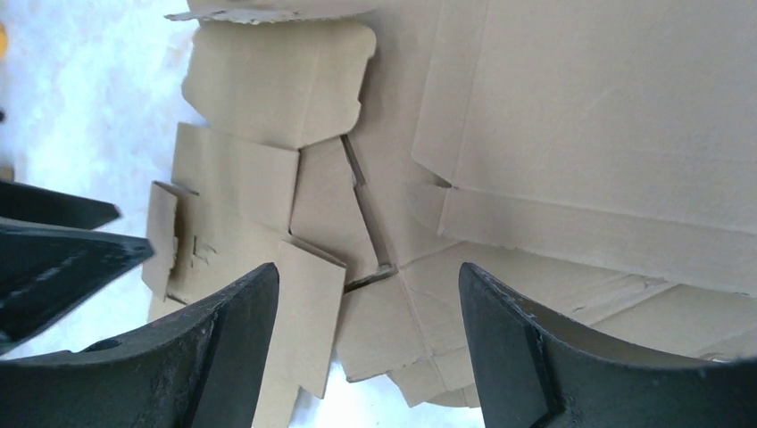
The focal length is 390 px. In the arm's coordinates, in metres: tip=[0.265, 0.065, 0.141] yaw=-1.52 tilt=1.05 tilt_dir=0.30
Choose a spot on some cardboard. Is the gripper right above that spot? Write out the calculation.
Cardboard: at (327, 225)
Going straight down, the gripper lands at: (433, 268)
Gap right in the image ≈ -0.071 m
Gap up in the image ≈ 0.030 m
Image right, in the arm's axes = (cos(yaw), sin(yaw)) = (cos(-1.52), sin(-1.52)) = (0.051, -0.999)
Image up, in the arm's axes = (-sin(yaw), cos(yaw)) = (0.999, 0.051)
Move = gap right × image right + gap up × image up = -0.071 × (0.051, -0.999) + 0.030 × (0.999, 0.051) = (0.026, 0.072) m
Goal = tip + move = (0.265, 0.065) + (0.026, 0.072) = (0.291, 0.137) m
Length of the move = √(0.026² + 0.072²) = 0.077 m
Lined up (within 0.02 m)? 0.077 ≥ 0.02, so no
